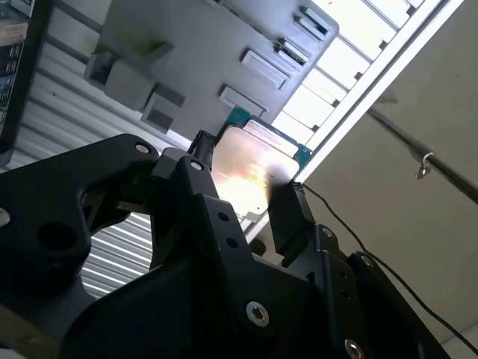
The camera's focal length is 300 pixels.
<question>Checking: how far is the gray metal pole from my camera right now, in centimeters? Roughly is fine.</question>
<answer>52 cm</answer>
